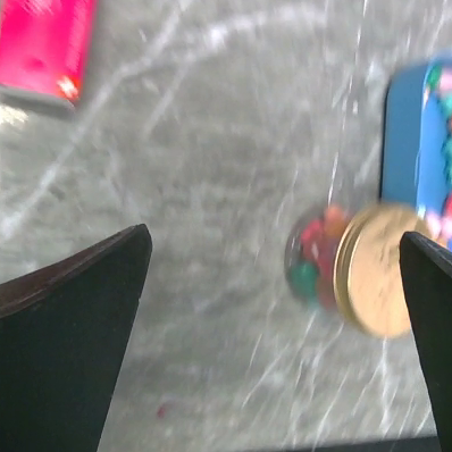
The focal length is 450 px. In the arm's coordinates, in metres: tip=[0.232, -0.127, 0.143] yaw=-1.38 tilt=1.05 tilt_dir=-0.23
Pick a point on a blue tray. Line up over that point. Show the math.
Blue tray: pixel (417, 127)
Spot straight below the gripper: (148, 222)
Gap right in the image ~ 0.181 m
Gap up in the image ~ 0.068 m
Image right, in the arm's axes = (cos(yaw), sin(yaw)) = (cos(-1.38), sin(-1.38)) = (0.190, -0.982)
Image up, in the arm's axes = (-sin(yaw), cos(yaw)) = (0.982, 0.190)
Move = gap right * image right + gap up * image up = 0.181 * (0.190, -0.982) + 0.068 * (0.982, 0.190) = (0.101, -0.165) m
New position = tip + move = (0.232, -0.127) + (0.101, -0.165) = (0.333, -0.292) m
Length of the move = sqrt(0.101**2 + (-0.165)**2) = 0.193 m
Lined up to begin with (within 0.02 m)? 0.193 >= 0.02, so no
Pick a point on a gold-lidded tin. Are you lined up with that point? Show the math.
Gold-lidded tin: pixel (366, 277)
Spot straight below the gripper: (148, 222)
Gap right in the image ~ 0.108 m
Gap up in the image ~ -0.031 m
Image right, in the arm's axes = (cos(yaw), sin(yaw)) = (cos(-1.38), sin(-1.38)) = (0.190, -0.982)
Image up, in the arm's axes = (-sin(yaw), cos(yaw)) = (0.982, 0.190)
Move = gap right * image right + gap up * image up = 0.108 * (0.190, -0.982) + (-0.031) * (0.982, 0.190) = (-0.010, -0.112) m
New position = tip + move = (0.232, -0.127) + (-0.010, -0.112) = (0.222, -0.239) m
Length of the move = sqrt((-0.010)**2 + (-0.112)**2) = 0.112 m
Lined up (within 0.02 m)? 0.112 >= 0.02, so no
